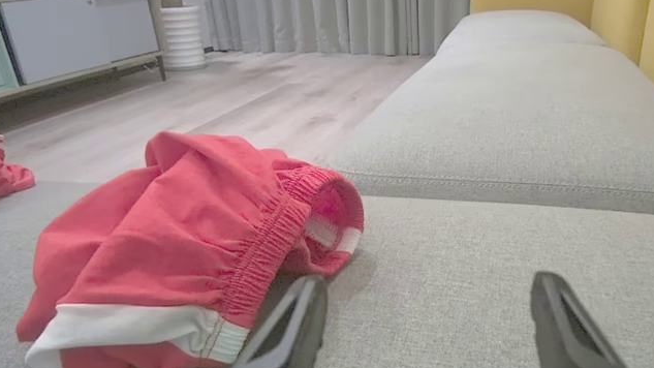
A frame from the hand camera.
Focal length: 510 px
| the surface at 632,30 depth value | 145.9cm |
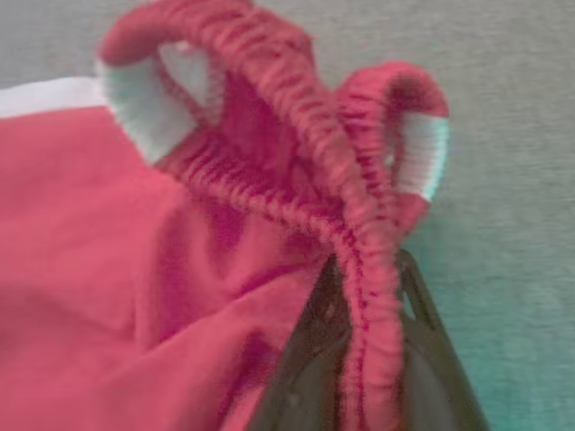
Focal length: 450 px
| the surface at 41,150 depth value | 16.2cm |
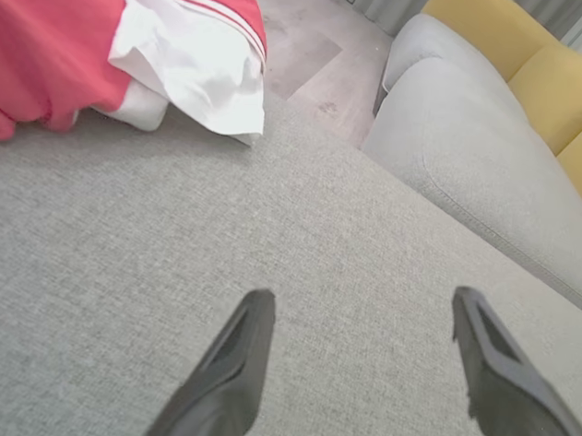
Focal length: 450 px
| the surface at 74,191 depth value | 20.7cm |
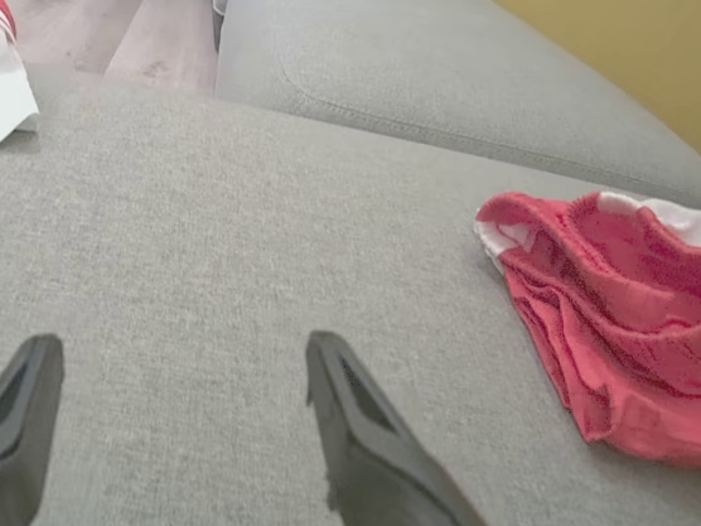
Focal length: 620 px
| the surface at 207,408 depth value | 19.2cm |
